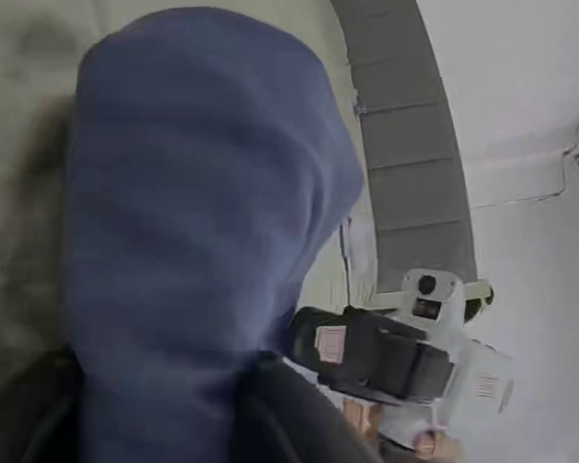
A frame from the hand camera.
**Looking at this photo, is point (x=351, y=283) or point (x=340, y=5) farther from where the picture was taken?**
My answer is point (x=340, y=5).

**Looking at this photo, would you say point (x=451, y=242) is nearer to the camera than point (x=168, y=103)? Reply YES or NO.**
NO

**Give me the depth of point (x=421, y=142).**
About 1.076m.

**Could you tell me how far apart point (x=451, y=242) and point (x=368, y=142) really are?**
Approximately 0.349m.

**please estimate depth for point (x=466, y=243)**
About 1.037m from the camera.

**What is the depth value of point (x=368, y=142)?**
Depth: 1.103m.

